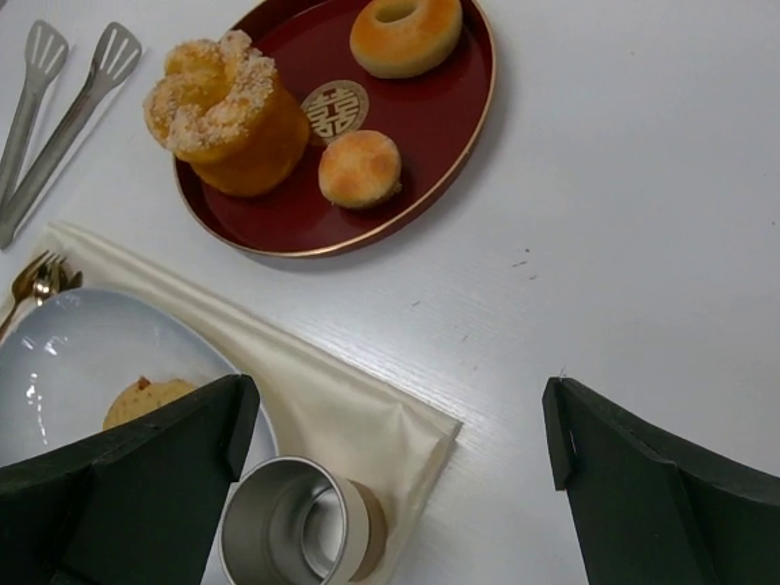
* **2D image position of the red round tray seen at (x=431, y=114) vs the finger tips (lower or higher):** higher
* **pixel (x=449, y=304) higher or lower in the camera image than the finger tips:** higher
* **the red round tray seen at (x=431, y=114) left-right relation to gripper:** right
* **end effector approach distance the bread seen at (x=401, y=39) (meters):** 0.366
